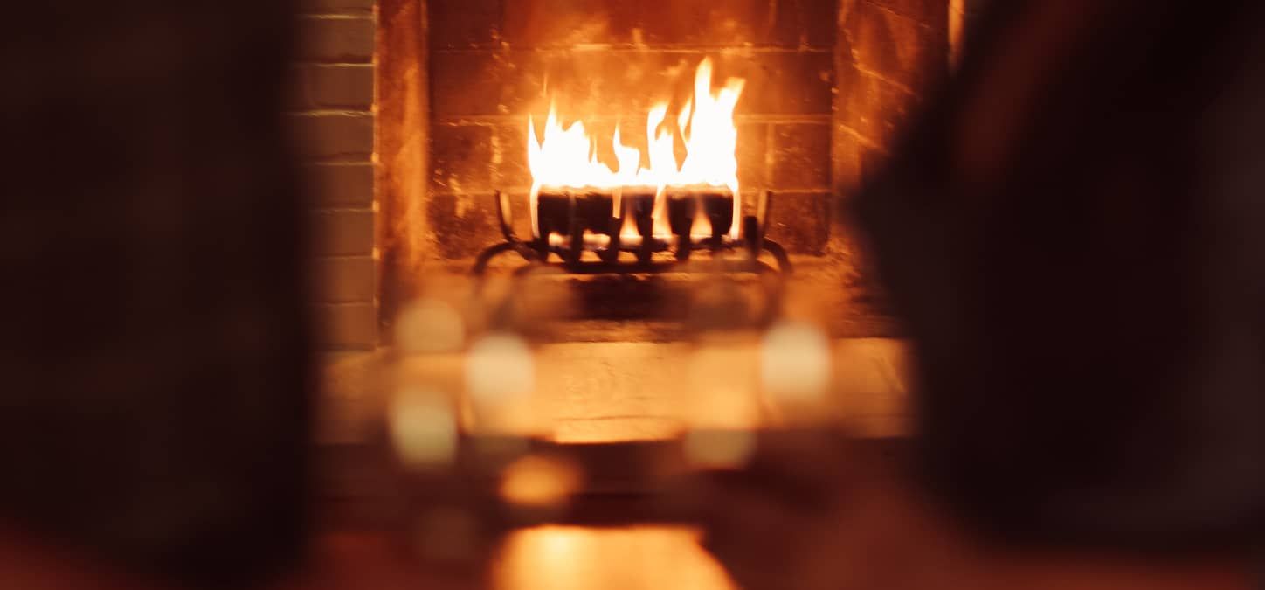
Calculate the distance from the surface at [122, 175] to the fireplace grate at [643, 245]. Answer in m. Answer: 1.723
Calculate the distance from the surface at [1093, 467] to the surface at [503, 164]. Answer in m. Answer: 1.968
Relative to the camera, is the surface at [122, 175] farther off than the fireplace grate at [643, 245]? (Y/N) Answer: N.
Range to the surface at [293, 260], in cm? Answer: 206.0
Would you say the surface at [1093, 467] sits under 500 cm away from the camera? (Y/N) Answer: Y.
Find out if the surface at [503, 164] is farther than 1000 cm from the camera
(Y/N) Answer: N.
